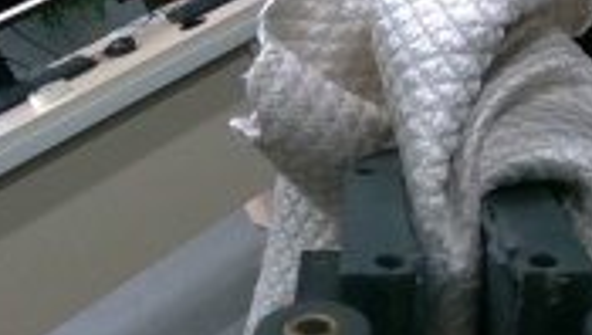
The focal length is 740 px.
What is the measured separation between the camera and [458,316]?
8.9 cm

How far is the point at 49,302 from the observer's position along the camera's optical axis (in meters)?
1.59

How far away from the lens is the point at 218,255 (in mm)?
2364

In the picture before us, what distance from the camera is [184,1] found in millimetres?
2049

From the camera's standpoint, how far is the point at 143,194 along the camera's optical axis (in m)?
1.65

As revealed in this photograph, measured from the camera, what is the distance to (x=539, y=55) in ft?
0.34

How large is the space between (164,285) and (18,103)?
0.87 meters

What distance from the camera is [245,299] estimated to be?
2075 millimetres

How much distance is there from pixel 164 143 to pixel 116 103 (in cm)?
15.7

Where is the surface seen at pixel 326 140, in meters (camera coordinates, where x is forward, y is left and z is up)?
(0.112, -0.005, 0.004)

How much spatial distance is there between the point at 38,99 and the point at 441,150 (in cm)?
154.9

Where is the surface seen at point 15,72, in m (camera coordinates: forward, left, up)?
(1.971, 0.715, 0.245)

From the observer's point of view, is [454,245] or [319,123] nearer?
[454,245]

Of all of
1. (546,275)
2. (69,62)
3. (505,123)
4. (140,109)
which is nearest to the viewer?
(546,275)

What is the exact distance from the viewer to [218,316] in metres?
2.06

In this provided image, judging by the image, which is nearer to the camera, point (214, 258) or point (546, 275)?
point (546, 275)

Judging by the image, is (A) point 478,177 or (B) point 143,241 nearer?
(A) point 478,177

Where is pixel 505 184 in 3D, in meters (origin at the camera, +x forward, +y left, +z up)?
(0.092, -0.027, -0.002)

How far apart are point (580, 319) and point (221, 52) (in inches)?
63.44

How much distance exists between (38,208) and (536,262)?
1.55m

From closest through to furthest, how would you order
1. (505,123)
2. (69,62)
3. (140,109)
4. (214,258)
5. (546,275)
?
(546,275) < (505,123) < (140,109) < (69,62) < (214,258)

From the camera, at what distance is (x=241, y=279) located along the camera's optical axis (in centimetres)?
218.0

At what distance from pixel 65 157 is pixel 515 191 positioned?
5.001ft
